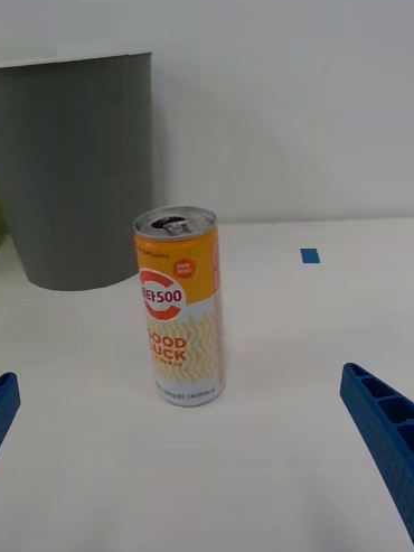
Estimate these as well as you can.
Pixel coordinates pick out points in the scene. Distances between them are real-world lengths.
the spot at pixel (255, 484) distance from the spot at pixel (329, 102): 44.4 cm
the spot at pixel (13, 441) depth estimate: 28.7 cm
farther from viewpoint the spot at pixel (48, 123) vs the spot at pixel (329, 102): the spot at pixel (329, 102)
nearer to lens (the spot at pixel (241, 272) / the spot at pixel (107, 419)): the spot at pixel (107, 419)
sensor-to-spot at pixel (255, 484) distance: 25.6 cm
depth at the spot at pixel (333, 385): 32.4 cm
Euclidean distance the spot at pixel (13, 441) to the spot at pixel (48, 123): 25.7 cm
